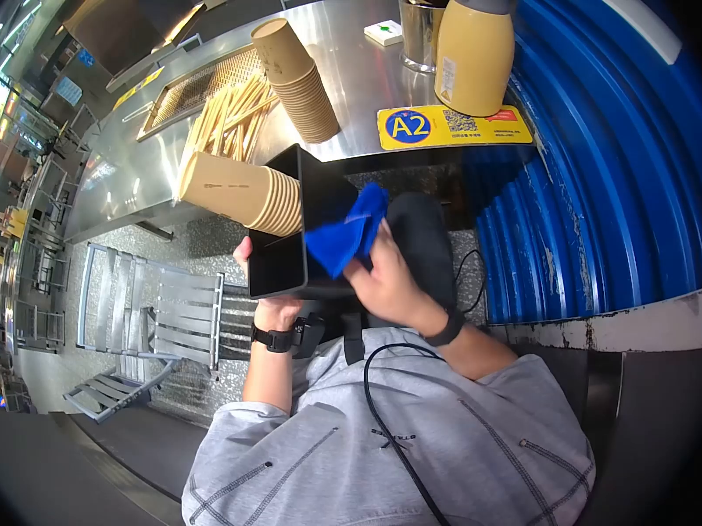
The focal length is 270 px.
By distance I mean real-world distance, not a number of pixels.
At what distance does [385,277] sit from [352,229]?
0.210 ft

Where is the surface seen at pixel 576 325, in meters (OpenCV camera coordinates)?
(0.376, 0.109, 0.321)

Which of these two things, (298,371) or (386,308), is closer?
(386,308)

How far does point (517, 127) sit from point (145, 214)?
3.572ft

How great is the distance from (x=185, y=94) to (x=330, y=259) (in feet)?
2.828

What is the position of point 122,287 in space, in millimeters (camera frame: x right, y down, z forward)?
(-746, 93, 648)

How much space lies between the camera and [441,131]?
421 millimetres

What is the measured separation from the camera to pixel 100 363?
1.200 m

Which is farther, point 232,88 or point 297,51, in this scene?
point 232,88

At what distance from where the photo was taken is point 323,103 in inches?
15.13

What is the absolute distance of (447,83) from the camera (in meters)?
0.379

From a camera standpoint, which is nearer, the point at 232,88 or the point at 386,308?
the point at 386,308

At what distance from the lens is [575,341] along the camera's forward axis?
1.063 feet

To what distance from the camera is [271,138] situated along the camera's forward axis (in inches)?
33.33

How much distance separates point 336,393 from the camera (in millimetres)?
370

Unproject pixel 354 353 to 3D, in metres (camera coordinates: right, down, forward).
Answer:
(0.008, 0.156, 0.448)

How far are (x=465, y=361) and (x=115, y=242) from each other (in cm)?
234.4

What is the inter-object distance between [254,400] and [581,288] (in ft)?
1.836

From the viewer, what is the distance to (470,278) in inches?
40.35

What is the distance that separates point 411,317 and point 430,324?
3.0cm

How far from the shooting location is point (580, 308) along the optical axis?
31.9 centimetres
